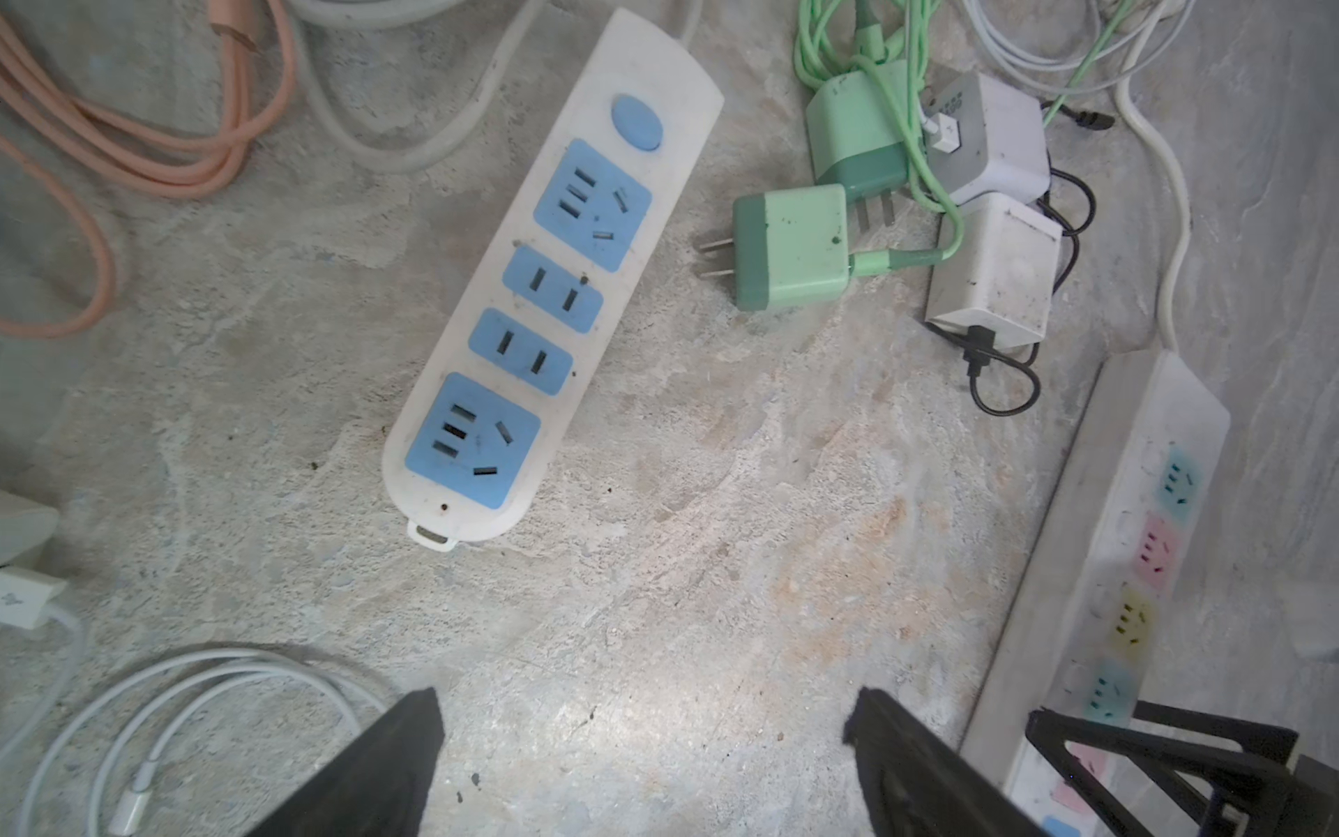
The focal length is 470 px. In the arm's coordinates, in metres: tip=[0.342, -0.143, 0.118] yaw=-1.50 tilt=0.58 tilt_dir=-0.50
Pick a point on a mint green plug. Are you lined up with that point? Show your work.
Mint green plug: pixel (790, 245)
Going straight down, the gripper lands at: (567, 571)
Offset right in the picture ≈ 0.085 m
Offset up in the picture ≈ 0.123 m
Picture right, in the arm's axes = (cos(yaw), sin(yaw)) = (cos(-1.50), sin(-1.50)) = (0.071, -0.997)
Picture up, in the arm's axes = (-sin(yaw), cos(yaw)) = (0.997, 0.071)
Move = offset right × picture right + offset up × picture up = 0.085 × (0.071, -0.997) + 0.123 × (0.997, 0.071) = (0.129, -0.076) m
Target = tip + move = (0.342, -0.143) + (0.129, -0.076) = (0.471, -0.219) m
Distance to move = √(0.129² + (-0.076)²) = 0.150 m
Lined up (within 0.02 m)? 0.150 ≥ 0.02, so no
